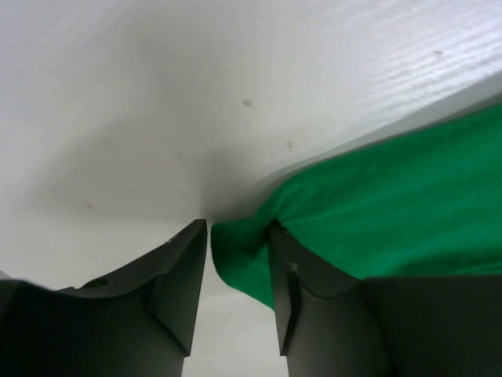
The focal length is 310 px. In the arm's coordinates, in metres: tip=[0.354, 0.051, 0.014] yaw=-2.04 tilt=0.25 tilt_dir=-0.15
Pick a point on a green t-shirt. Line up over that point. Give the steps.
Green t-shirt: pixel (408, 197)
Going straight down, the gripper lands at: (235, 226)
Offset right in the image ≈ 0.075 m
Offset up in the image ≈ 0.023 m
Image right, in the arm's axes = (cos(yaw), sin(yaw)) = (cos(-2.04), sin(-2.04)) = (-0.452, -0.892)
Image up, in the arm's axes = (-sin(yaw), cos(yaw)) = (0.892, -0.452)
Move = offset right × image right + offset up × image up = 0.075 × (-0.452, -0.892) + 0.023 × (0.892, -0.452) = (-0.013, -0.077) m
New position = tip + move = (0.354, 0.051) + (-0.013, -0.077) = (0.341, -0.026) m
Length of the move = √((-0.013)² + (-0.077)²) = 0.078 m
Lined up to begin with (within 0.02 m)? 0.078 ≥ 0.02, so no
